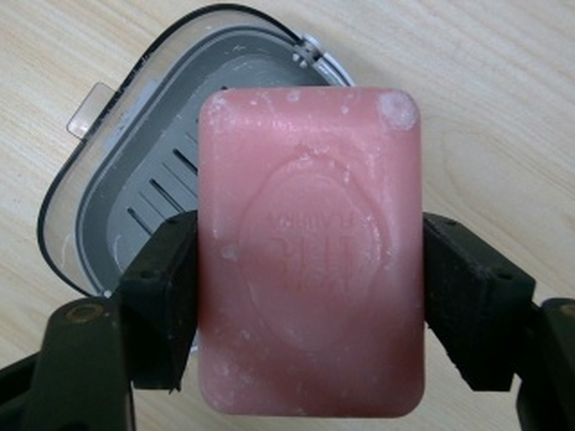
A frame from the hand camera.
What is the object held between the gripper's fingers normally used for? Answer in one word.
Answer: Washing
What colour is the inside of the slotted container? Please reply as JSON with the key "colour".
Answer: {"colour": "grey"}
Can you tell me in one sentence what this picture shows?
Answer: A black gripper is holding a pink bar of soap above an open grey soap dish with a clear rim on a light wooden surface.
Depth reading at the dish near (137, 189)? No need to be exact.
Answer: 6 inches
